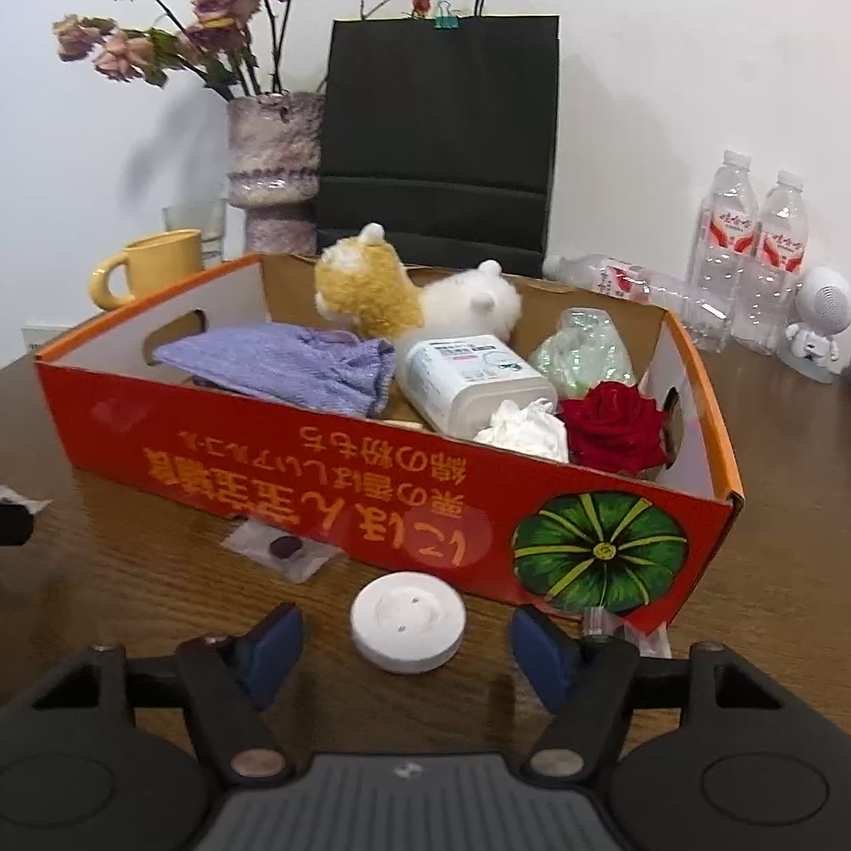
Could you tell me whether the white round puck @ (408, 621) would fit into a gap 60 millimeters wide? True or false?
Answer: true
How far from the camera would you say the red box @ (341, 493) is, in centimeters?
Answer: about 18.6 centimeters
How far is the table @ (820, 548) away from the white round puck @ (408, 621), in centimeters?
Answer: about 24.3 centimeters
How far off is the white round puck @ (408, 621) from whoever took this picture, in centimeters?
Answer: about 17.7 centimeters
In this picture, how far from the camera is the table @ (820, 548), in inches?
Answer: about 8.8 inches
